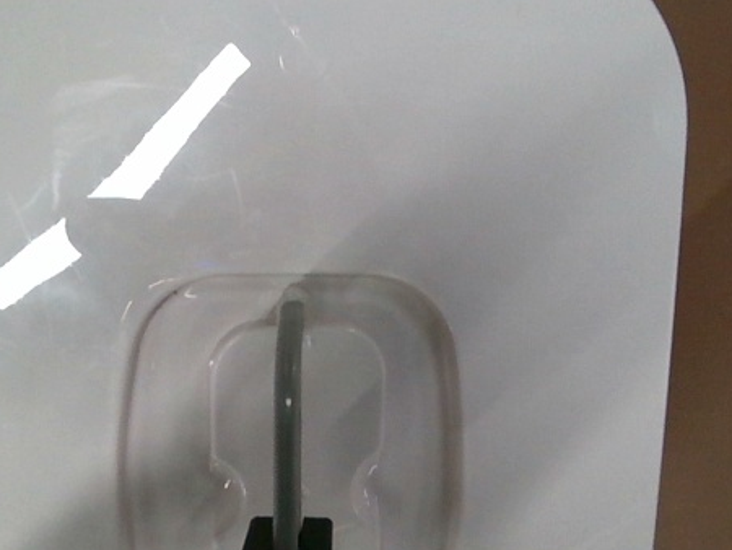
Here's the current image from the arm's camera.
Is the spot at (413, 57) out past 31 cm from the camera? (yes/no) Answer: No
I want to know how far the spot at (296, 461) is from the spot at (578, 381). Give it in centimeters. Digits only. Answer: 9.4
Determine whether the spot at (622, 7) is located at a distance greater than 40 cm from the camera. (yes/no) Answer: No
